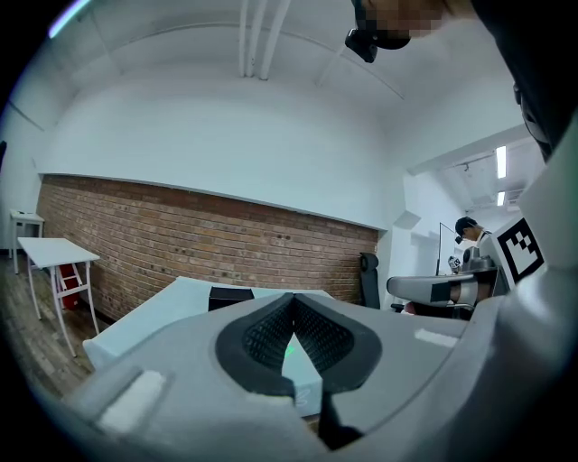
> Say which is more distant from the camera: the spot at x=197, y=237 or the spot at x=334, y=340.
The spot at x=197, y=237
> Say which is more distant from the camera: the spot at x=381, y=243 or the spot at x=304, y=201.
The spot at x=381, y=243
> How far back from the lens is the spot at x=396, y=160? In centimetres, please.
127.9 cm
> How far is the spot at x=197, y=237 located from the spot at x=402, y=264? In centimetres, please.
201.9 cm
